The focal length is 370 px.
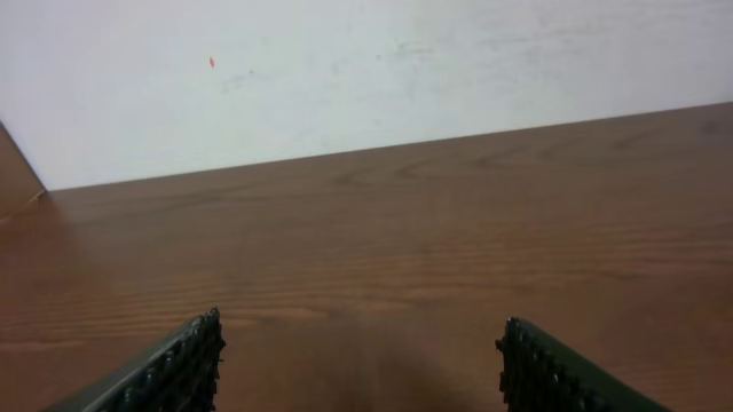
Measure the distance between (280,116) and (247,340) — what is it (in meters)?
0.374

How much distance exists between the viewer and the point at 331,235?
424 millimetres

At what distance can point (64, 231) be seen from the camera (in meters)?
0.501

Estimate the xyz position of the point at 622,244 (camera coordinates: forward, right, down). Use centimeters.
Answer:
(35.5, 24.3, 3.6)

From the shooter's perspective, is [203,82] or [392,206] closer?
[392,206]

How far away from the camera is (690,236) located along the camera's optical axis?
353mm

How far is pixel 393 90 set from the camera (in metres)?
0.572

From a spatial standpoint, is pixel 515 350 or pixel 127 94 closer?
pixel 515 350

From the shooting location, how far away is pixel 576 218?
1.308 feet

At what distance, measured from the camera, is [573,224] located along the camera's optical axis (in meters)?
0.390

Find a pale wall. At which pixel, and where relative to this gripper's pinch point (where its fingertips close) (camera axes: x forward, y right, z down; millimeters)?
(367,69), offset (459, -3, -238)

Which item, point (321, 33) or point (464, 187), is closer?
point (464, 187)

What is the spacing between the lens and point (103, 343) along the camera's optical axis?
1.061ft

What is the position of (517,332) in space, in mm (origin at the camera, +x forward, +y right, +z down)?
(88, 35, 30)

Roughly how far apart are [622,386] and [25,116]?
30.49 inches

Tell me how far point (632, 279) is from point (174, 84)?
616 millimetres

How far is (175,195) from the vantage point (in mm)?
558

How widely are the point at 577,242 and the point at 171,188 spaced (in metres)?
0.563
